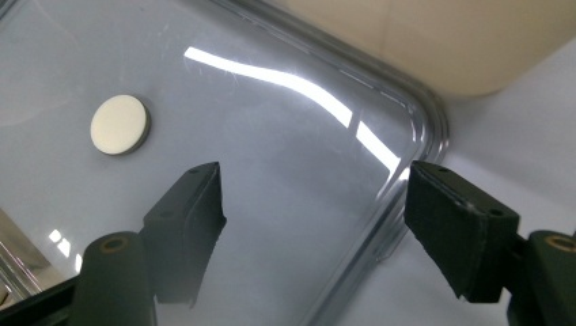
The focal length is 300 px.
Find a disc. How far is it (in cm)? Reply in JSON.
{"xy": [120, 124], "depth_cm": 16.6}
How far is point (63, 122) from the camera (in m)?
0.179
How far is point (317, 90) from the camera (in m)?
0.153
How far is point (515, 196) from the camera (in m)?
0.126
